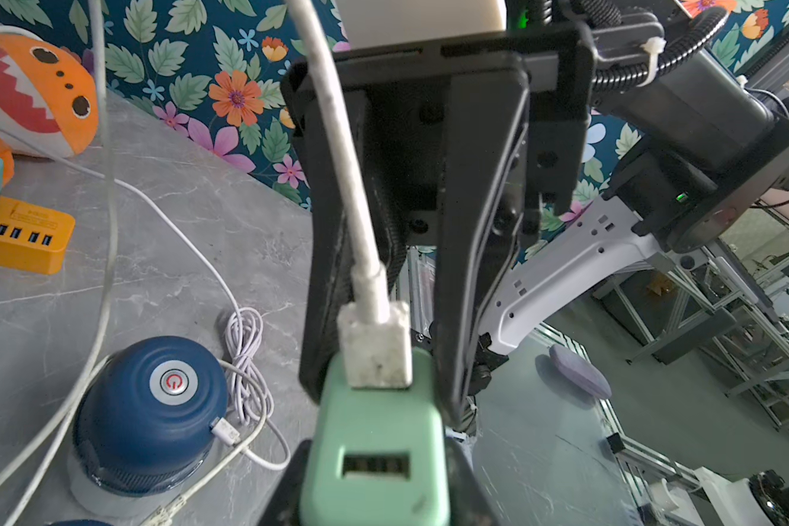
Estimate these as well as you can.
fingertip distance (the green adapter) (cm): 3.2
